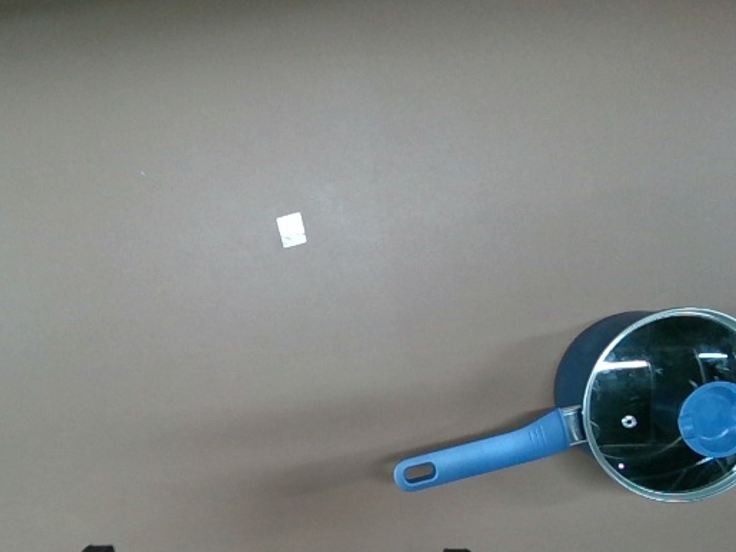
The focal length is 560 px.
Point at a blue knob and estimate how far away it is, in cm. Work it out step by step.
Position in the image: (716, 422)
Opposite edges: (716, 382), (716, 456)
Span in the image = 456 − 382 = 74 px
Real span ≈ 5.9 cm
Depth = focal length × real span / span in the image = 560 × 5.9 / 74 = 44.6 cm
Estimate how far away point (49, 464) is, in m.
0.585
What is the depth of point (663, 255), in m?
0.548
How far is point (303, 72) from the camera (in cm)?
54.1
